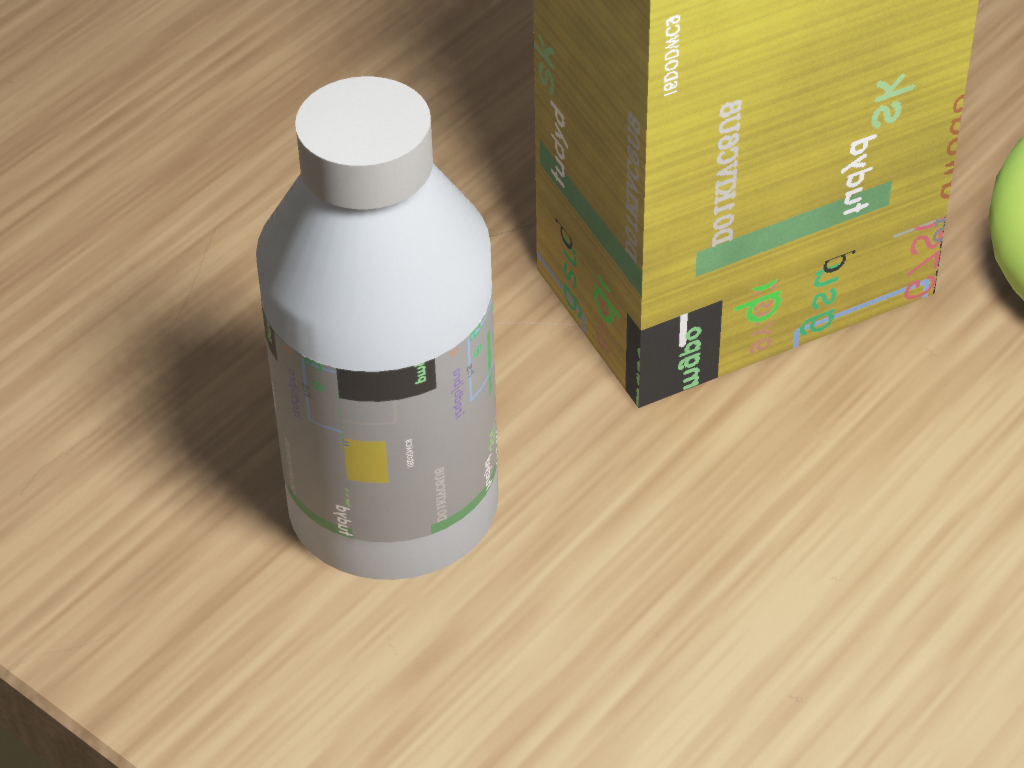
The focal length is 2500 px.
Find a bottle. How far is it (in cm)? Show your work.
Position in the image: (380, 339)
Edges: (266, 341), (492, 314)
Apparent size = sqrt((492 - 266)**2 + (341 - 314)**2) = 228 px
True size ~ 5.3 cm
Distance = focal length * true size / apparent size = 2500 * 5.3 / 228 = 58.1 cm
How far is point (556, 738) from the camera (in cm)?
59.6
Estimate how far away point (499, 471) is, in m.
0.654
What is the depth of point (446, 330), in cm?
57.3
